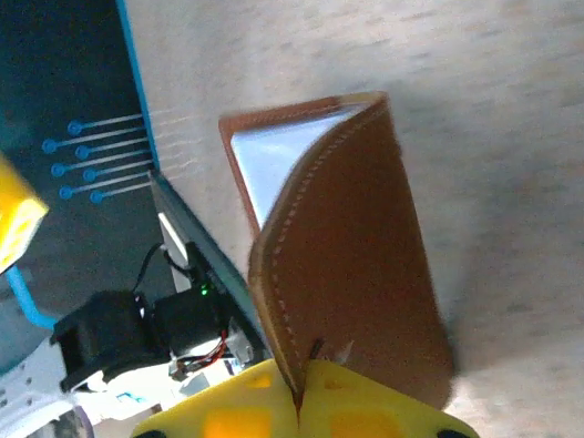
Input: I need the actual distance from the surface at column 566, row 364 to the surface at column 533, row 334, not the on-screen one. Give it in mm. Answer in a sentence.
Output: Going straight from the surface at column 566, row 364 to the surface at column 533, row 334 covers 11 mm.
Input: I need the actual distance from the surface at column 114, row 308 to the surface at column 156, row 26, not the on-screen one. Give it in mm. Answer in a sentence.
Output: Going straight from the surface at column 114, row 308 to the surface at column 156, row 26 covers 263 mm.
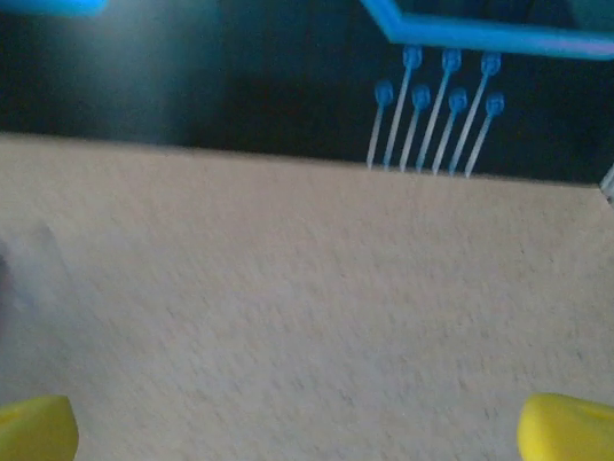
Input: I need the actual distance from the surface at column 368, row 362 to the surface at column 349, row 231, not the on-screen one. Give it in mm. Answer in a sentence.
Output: Going straight from the surface at column 368, row 362 to the surface at column 349, row 231 covers 142 mm.
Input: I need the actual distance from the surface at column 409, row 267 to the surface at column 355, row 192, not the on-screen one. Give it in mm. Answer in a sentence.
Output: Going straight from the surface at column 409, row 267 to the surface at column 355, row 192 covers 112 mm.
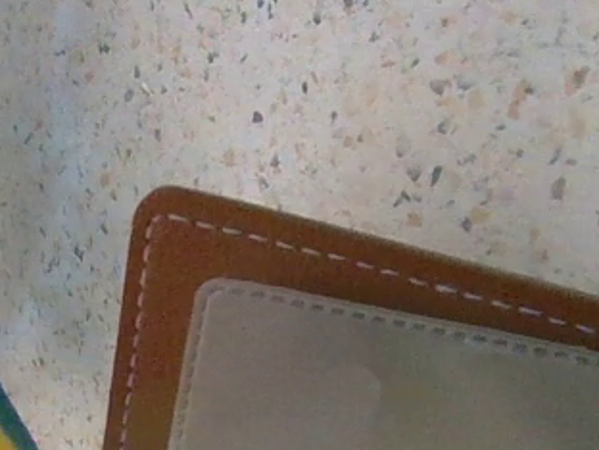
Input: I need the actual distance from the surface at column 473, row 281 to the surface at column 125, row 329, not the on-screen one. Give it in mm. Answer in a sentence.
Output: Going straight from the surface at column 473, row 281 to the surface at column 125, row 329 covers 40 mm.
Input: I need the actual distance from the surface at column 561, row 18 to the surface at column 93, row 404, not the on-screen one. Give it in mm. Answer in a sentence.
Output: Going straight from the surface at column 561, row 18 to the surface at column 93, row 404 covers 165 mm.
